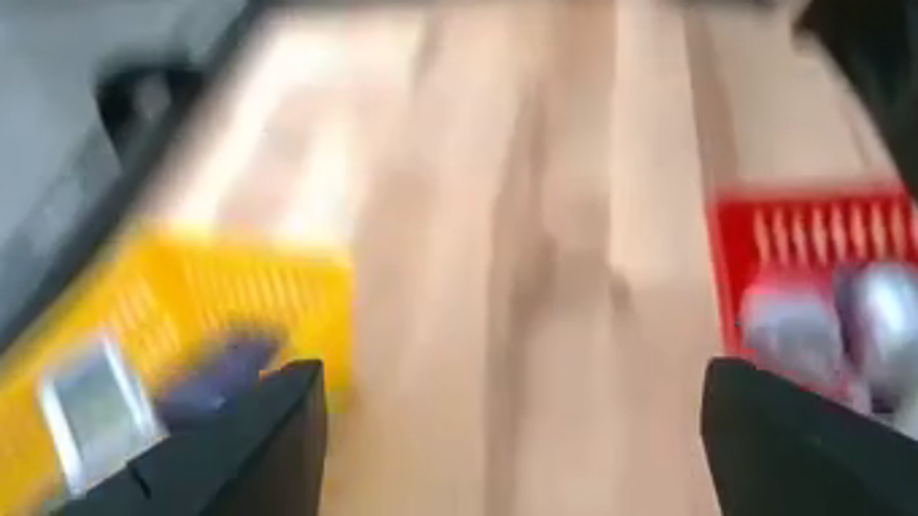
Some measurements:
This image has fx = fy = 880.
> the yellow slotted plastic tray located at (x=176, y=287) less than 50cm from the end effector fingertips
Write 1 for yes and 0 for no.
1
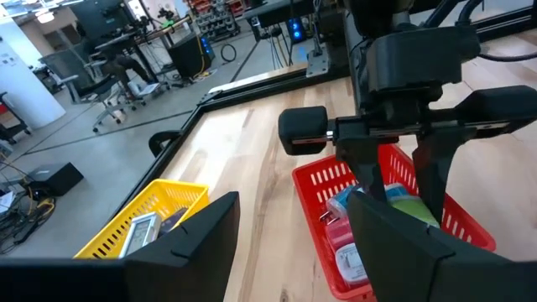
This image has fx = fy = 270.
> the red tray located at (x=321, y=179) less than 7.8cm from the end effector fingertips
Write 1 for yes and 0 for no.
0
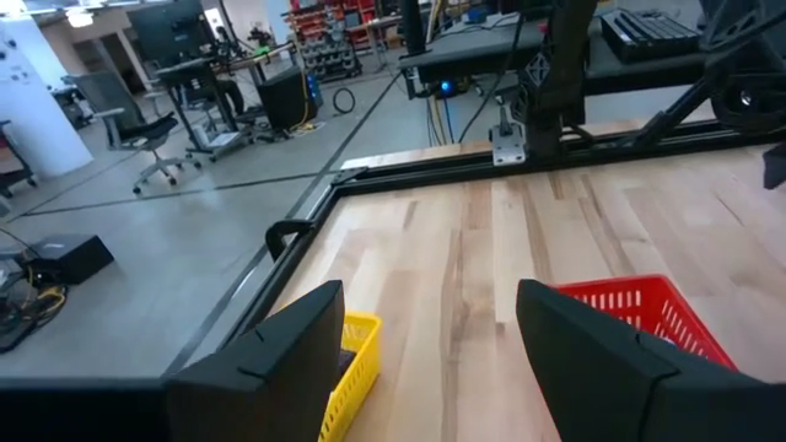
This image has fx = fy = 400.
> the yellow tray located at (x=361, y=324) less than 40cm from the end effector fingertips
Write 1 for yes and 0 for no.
1
